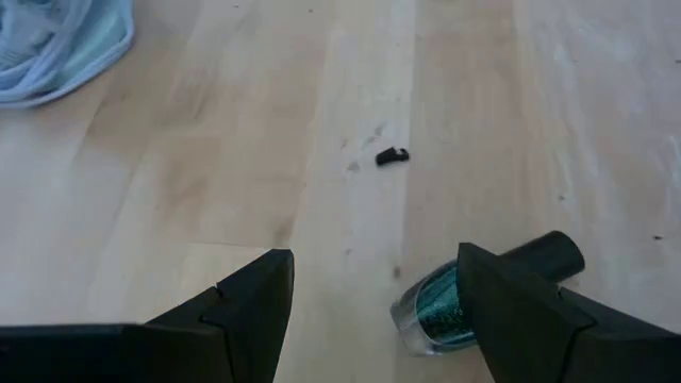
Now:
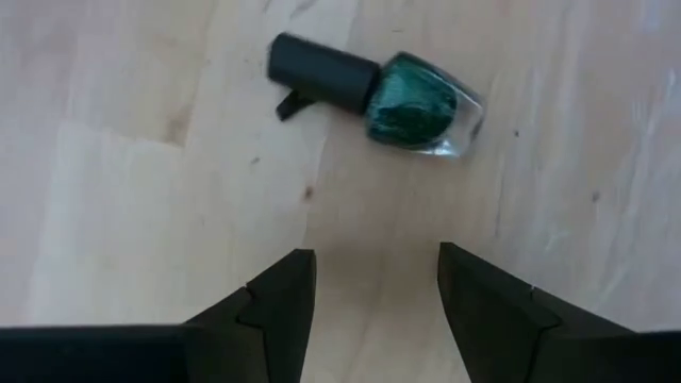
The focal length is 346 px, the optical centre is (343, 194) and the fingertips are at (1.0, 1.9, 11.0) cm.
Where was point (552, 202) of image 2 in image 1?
[618, 249]
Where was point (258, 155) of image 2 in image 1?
[349, 247]
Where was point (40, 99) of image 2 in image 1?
[178, 226]
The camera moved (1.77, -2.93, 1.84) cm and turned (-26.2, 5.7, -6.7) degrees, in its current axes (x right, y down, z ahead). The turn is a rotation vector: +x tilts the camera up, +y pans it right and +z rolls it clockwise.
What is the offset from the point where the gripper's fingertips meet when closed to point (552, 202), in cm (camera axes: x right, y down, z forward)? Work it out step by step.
In image 1: (618, 249)
Lens distortion: small
With the camera's turn undone = (618, 249) rotated by (26.2, -5.7, 6.7) degrees = (570, 118)
Shift in y = 118 - 202 = -84 px
Pixels from centre = 118 - 194 = -76 px
Depth = (focal length * move down - pixels from centre * move ahead) / shift = (346 * (-2.93) - (-76) * 1.84) / (-84) = (-1013.78 - (-139.84)) / (-84) = -873.94 / (-84) = 10.4 cm
Right of the camera = (x - centre x) * depth / focal length = (552 - 343) * 10.4 / 346 = 6.3 cm
Down from the camera = (y - centre y) * depth / focal length = (202 - 194) * 10.4 / 346 = 0.2 cm
From the fingertips = (right, down, depth) - fingertips = (6.3, 0.2, 10.4) - (1.0, 1.9, 11.0) = (5.3, -1.7, -0.6) cm
Would the fingertips close on that exact spot? no
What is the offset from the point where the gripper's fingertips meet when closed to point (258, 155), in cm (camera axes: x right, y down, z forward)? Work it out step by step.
In image 1: (349, 247)
Lens distortion: small
With the camera's turn undone = (349, 247) rotated by (26.2, -5.7, 6.7) degrees = (317, 83)
Shift in y = 83 - 155 = -72 px
Pixels from centre = 83 - 194 = -111 px
Depth = (focal length * move down - pixels from centre * move ahead) / shift = (346 * (-2.93) - (-111) * 1.84) / (-72) = (-1013.78 - (-204.24)) / (-72) = -809.54 / (-72) = 11.2 cm
Right of the camera = (x - centre x) * depth / focal length = (258 - 343) * 11.2 / 346 = -2.8 cm
Down from the camera = (y - centre y) * depth / focal length = (155 - 194) * 11.2 / 346 = -1.3 cm
From the fingertips = (right, down, depth) - fingertips = (-2.8, -1.3, 11.2) - (1.0, 1.9, 11.0) = (-3.8, -3.2, 0.2) cm
Would the fingertips close on that exact spot? no
